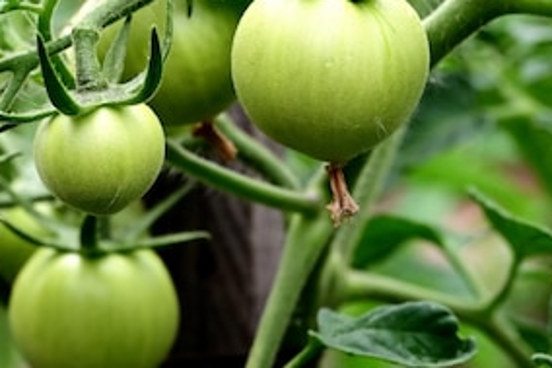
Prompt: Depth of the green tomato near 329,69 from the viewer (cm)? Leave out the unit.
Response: 53.1

